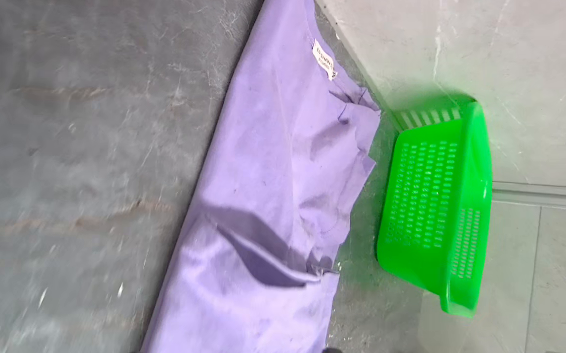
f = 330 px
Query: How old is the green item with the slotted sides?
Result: The photo can't tell us how old it is.
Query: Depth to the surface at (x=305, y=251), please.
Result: ~300 mm
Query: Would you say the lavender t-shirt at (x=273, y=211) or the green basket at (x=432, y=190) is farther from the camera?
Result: the green basket
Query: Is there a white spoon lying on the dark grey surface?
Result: No, there is no white spoon on the dark grey surface.
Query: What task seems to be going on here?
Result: It looks like a piece of purple fabric is being folded or handled, perhaps to go into the green basket.
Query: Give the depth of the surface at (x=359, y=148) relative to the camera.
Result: ~390 mm
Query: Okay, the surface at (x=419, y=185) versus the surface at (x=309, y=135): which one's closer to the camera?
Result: the surface at (x=309, y=135)
